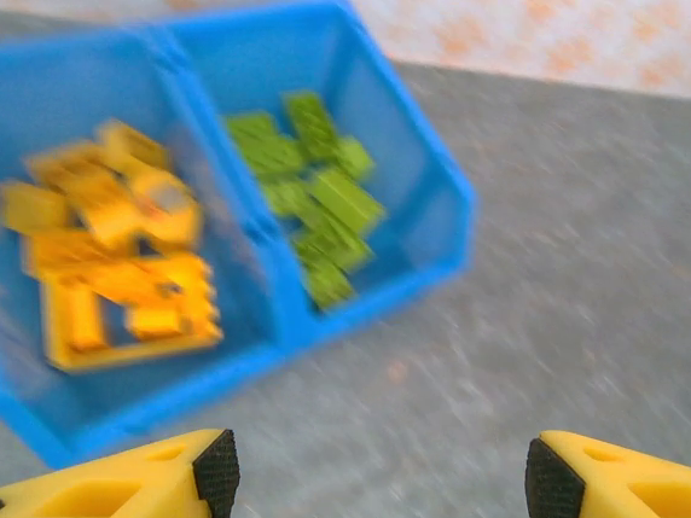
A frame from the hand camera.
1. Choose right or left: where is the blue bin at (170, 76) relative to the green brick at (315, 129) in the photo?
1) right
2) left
2
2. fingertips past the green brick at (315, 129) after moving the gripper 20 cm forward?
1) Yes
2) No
2
